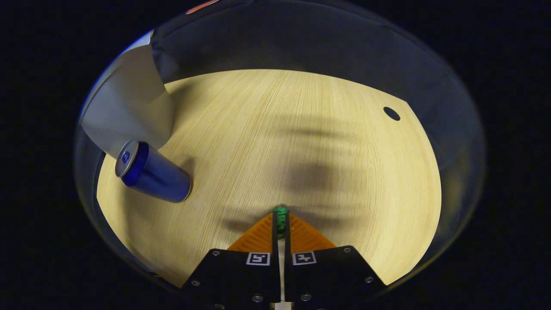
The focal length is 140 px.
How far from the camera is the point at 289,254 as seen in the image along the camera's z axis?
6.7 centimetres

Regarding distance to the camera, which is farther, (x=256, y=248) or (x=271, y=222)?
(x=271, y=222)

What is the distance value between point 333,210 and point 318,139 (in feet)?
0.36

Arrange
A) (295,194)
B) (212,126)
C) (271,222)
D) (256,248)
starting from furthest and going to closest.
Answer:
1. (212,126)
2. (295,194)
3. (271,222)
4. (256,248)

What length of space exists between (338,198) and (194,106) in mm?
343

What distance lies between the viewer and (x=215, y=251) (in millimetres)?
62

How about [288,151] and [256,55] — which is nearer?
[288,151]

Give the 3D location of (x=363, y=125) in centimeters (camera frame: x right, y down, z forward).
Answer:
(15.2, -6.6, 19.8)

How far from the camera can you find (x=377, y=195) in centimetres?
14.4

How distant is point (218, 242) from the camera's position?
0.13 metres

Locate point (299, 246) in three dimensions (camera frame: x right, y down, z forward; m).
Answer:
(0.017, 0.070, 0.077)

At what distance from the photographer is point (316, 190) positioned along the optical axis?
15.7 centimetres

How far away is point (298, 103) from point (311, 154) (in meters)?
0.12

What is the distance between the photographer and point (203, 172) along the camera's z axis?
0.580 feet

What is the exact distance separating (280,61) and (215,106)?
0.701 ft

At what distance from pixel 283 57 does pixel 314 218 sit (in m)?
0.38

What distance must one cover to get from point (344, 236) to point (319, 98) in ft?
0.85

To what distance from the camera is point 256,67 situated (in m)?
0.31

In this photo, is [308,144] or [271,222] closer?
[271,222]

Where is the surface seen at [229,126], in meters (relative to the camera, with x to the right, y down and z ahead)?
(-0.077, -0.060, 0.213)

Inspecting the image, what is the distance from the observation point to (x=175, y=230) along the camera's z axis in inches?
5.25

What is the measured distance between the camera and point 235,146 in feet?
0.64

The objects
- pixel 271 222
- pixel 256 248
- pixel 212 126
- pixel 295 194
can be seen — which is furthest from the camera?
pixel 212 126
